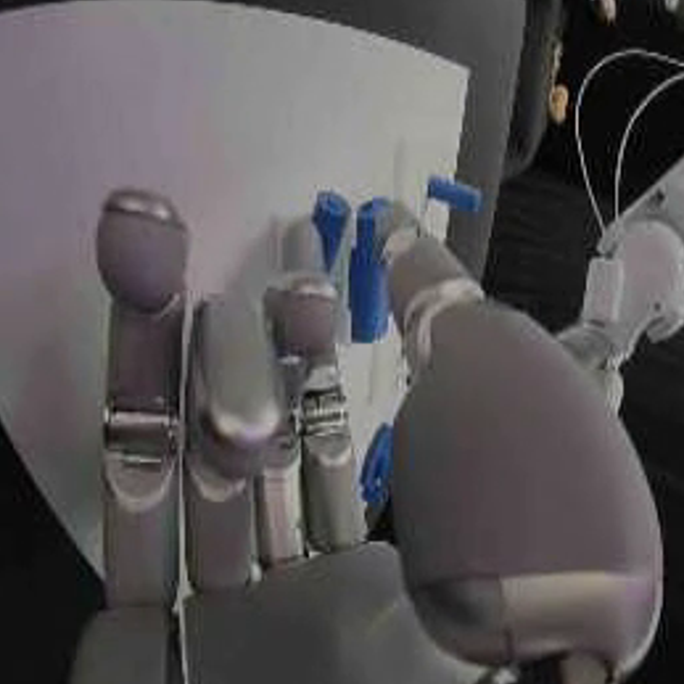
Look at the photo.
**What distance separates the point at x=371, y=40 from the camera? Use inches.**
6.2 inches.

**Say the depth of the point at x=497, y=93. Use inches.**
17.1 inches.

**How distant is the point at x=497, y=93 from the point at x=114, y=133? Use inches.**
20.4 inches.

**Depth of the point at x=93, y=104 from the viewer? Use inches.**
2.8 inches.

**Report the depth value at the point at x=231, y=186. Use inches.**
4.7 inches.

